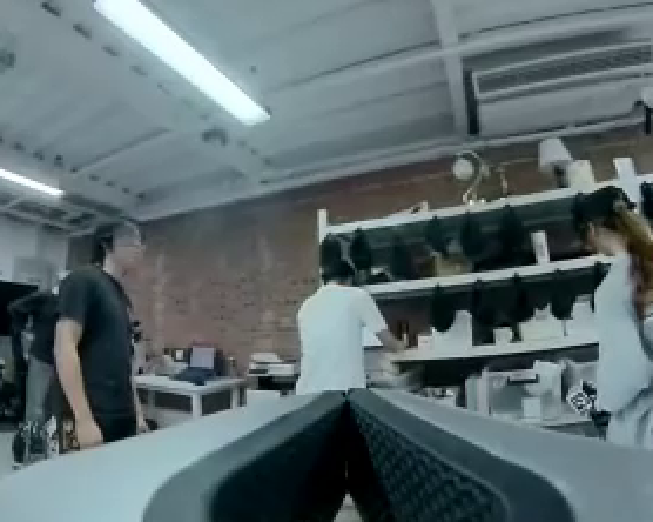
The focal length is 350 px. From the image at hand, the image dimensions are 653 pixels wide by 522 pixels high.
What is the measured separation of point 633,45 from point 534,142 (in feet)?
3.495

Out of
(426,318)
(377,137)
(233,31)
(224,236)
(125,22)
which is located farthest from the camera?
(224,236)

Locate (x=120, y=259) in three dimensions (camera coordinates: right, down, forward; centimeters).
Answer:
(-92.3, 1.2, 149.4)

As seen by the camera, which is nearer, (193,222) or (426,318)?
(426,318)

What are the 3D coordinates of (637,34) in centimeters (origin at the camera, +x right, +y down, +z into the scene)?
(214.4, -149.9, 162.1)

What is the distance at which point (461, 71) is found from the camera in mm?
1999

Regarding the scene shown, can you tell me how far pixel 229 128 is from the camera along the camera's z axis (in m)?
2.924

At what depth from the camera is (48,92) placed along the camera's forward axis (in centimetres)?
219.0

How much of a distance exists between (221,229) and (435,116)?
7.919ft

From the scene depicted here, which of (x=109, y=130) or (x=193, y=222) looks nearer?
(x=109, y=130)

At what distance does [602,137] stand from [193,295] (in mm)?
4128

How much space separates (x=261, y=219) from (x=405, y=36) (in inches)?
86.23

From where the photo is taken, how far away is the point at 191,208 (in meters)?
3.802

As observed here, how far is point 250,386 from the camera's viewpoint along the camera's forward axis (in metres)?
2.989

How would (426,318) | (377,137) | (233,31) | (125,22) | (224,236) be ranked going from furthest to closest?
(224,236) > (377,137) > (426,318) > (233,31) > (125,22)

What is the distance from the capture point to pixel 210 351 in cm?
318.2

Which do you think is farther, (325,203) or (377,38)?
(325,203)

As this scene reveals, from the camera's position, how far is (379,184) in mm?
3058

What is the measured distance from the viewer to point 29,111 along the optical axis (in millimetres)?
2379

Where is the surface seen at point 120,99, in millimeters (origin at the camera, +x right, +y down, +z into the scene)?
(-1634, -1218, 2404)

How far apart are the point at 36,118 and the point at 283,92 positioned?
224.1 cm

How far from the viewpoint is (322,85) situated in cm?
228.9

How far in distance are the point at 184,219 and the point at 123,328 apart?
108.38 inches
